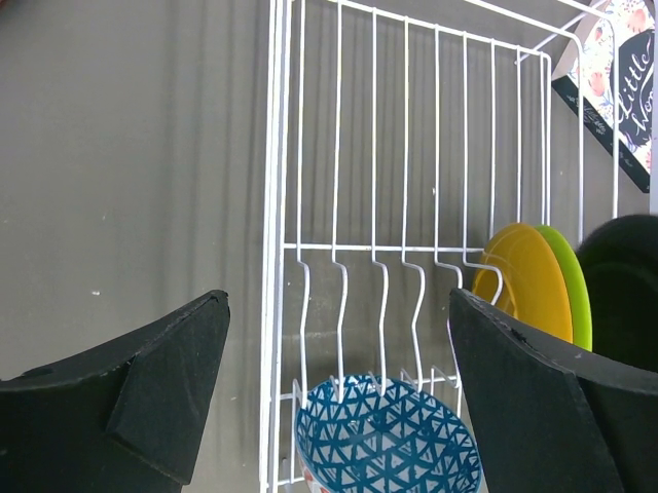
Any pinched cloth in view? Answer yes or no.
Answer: No
What's the camera's distance to pixel [263, 109] in millimetres?
Answer: Estimated at 299mm.
Checking: how far is the bowl at [385, 442] from my camera right now in millimetres? Write 'null' for anything that's not in the picture.
Answer: Approximately 297mm.
Nearer to camera: pixel [498, 243], or pixel [128, 475]?
Answer: Looks like pixel [128, 475].
